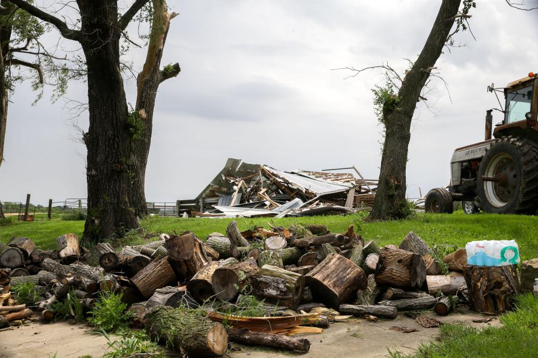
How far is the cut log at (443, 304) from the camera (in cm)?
640.2
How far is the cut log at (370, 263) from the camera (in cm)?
734.0
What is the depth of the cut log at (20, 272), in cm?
895.3
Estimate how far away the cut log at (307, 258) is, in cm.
764.5
